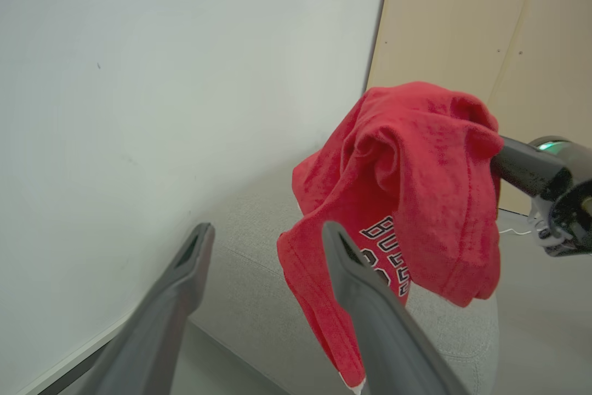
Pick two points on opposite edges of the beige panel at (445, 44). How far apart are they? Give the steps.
True size ≈ 54.7 cm
Edges: (377, 37), (508, 51)
Size in pixels = √((508 - 377)² + (51 - 37)²) = 132 px
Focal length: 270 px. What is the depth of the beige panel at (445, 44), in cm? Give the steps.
Distance = focal length × true size / size in pixels = 270 × 54.7 / 132 = 111.9 cm
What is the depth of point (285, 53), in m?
0.826
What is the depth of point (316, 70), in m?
1.024
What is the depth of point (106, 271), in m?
0.565
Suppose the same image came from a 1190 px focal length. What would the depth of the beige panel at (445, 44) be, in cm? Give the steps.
Distance = focal length × true size / size in pixels = 1190 × 54.7 / 132 = 493.1 cm
